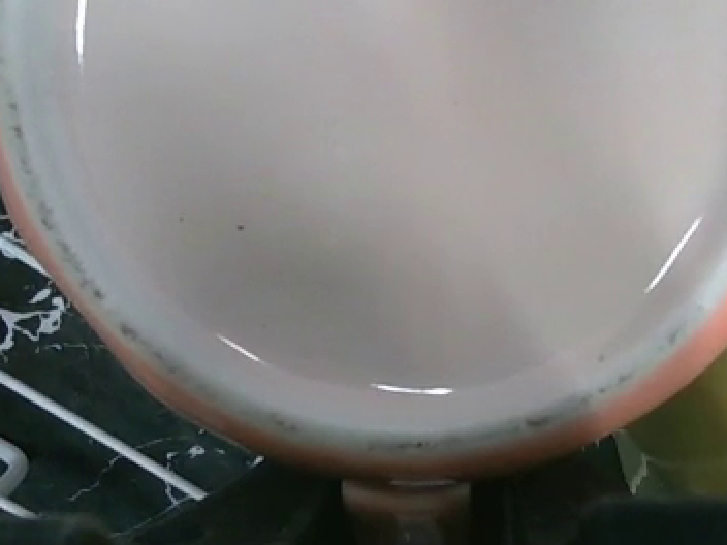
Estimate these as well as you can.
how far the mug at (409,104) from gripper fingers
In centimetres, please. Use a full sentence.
From the fingertips, the distance to the mug at (409,104) comes to 8.6 cm.
